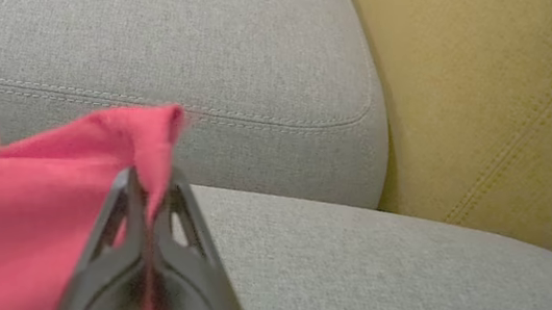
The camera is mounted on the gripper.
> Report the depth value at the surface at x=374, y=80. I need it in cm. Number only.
46.1
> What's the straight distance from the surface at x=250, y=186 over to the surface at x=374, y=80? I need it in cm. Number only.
14.9
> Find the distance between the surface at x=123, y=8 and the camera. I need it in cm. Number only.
39.6
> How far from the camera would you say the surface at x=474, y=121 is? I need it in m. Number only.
0.400
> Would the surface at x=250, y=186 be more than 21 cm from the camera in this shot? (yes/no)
Yes.
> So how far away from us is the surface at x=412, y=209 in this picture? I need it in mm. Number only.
451
